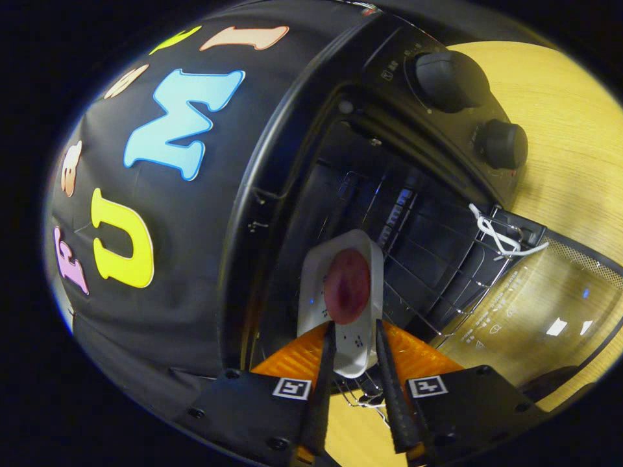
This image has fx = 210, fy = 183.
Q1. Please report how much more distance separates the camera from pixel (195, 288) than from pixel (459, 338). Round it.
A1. 41 centimeters

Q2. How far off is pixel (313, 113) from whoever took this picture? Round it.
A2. 6 centimeters

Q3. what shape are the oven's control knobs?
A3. they're round, like short cylinders.

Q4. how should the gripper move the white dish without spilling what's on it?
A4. grip it gently by the rim and keep it level as it moves.

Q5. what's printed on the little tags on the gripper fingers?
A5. they have black and white square marker patterns.

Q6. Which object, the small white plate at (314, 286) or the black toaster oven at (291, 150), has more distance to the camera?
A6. the small white plate

